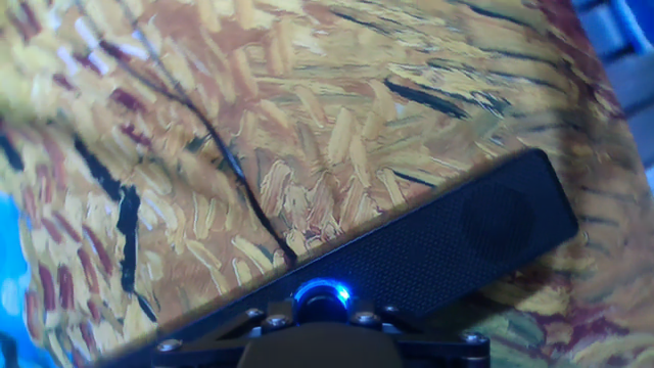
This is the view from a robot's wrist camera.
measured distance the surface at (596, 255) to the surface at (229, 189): 10.1 inches
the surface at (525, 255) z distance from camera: 10.3 inches
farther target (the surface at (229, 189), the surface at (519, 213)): the surface at (229, 189)
